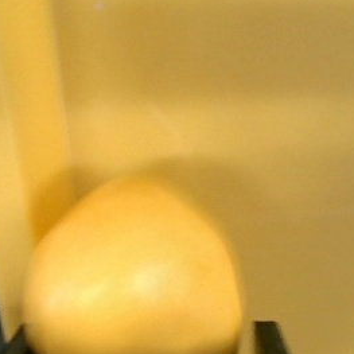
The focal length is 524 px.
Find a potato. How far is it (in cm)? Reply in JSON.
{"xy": [132, 287], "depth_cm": 13.1}
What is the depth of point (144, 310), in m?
0.131
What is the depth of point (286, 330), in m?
0.219
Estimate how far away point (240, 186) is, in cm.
18.9
